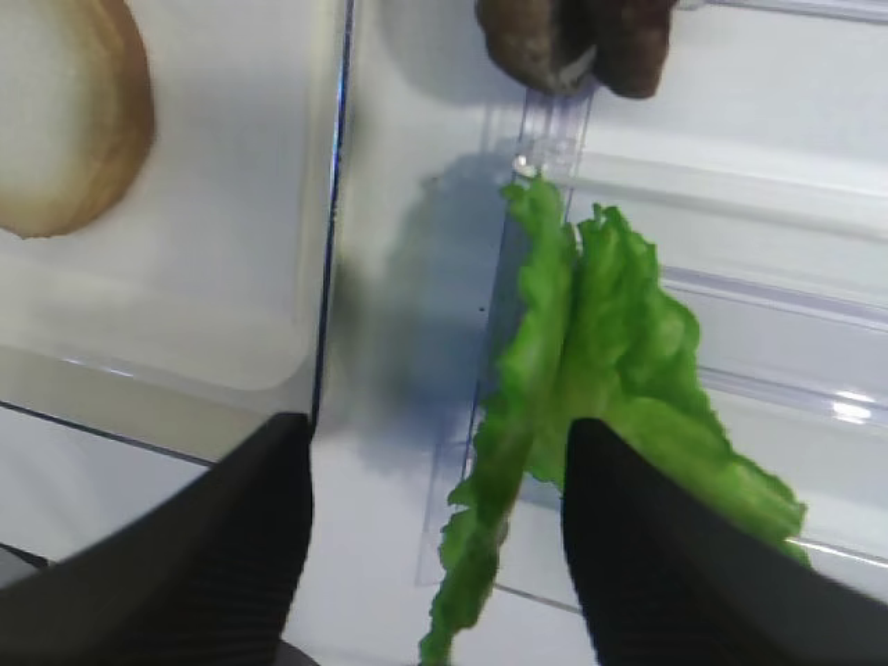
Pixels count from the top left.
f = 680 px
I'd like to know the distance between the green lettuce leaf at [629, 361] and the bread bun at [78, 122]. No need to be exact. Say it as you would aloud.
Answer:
One hundred eighty-six millimetres
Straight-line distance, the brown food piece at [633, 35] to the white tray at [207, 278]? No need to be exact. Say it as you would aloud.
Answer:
One hundred seventy-seven millimetres
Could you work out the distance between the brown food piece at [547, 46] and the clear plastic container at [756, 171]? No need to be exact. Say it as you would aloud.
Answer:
Ninety-seven millimetres
